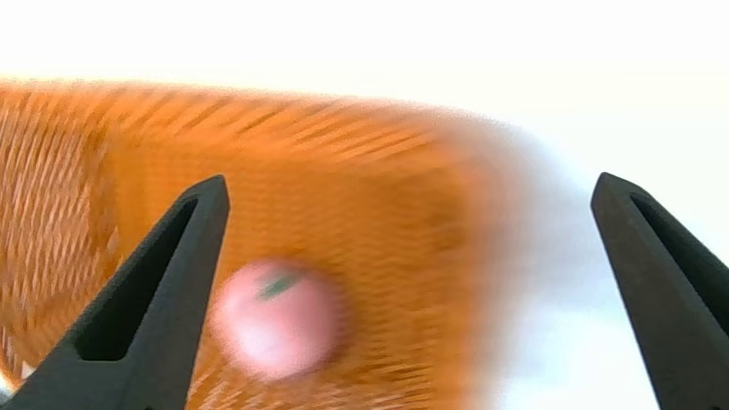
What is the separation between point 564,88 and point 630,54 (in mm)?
32

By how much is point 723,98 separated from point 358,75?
17.7 centimetres

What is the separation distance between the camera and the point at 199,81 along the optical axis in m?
0.346

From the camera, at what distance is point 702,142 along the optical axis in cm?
24.9

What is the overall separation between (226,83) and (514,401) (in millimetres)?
262

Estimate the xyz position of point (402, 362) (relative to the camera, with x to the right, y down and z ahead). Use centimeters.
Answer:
(2.2, 9.3, 31.5)

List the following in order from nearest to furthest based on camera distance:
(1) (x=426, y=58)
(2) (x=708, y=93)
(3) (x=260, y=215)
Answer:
1. (2) (x=708, y=93)
2. (1) (x=426, y=58)
3. (3) (x=260, y=215)

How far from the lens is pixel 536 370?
1.013ft

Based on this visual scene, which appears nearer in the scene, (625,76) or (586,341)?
(625,76)

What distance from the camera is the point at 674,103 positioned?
0.818ft

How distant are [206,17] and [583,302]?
276 millimetres

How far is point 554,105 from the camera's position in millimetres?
269

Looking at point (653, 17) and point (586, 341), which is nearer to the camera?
point (653, 17)

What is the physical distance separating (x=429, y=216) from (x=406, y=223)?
1.4 centimetres

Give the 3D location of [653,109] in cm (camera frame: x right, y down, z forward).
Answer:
(13.5, -4.4, 25.3)

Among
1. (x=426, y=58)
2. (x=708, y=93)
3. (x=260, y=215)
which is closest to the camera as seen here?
(x=708, y=93)

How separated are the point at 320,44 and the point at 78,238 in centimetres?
20.6

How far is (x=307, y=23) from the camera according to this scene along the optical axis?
0.308m

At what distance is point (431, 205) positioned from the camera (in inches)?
11.43

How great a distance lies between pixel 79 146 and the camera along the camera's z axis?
34.7cm

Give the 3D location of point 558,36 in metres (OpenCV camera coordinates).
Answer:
(0.093, -0.081, 0.261)

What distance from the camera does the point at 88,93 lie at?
26.5 centimetres

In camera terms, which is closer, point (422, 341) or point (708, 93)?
point (708, 93)
